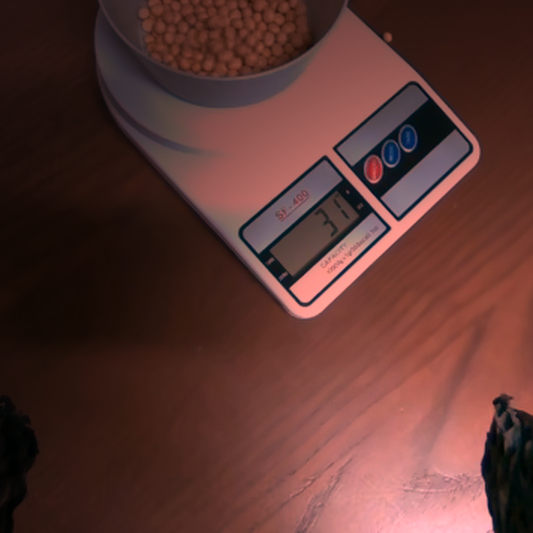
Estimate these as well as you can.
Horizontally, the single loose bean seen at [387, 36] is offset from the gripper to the right.
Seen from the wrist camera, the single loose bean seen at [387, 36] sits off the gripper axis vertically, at seven centimetres up.
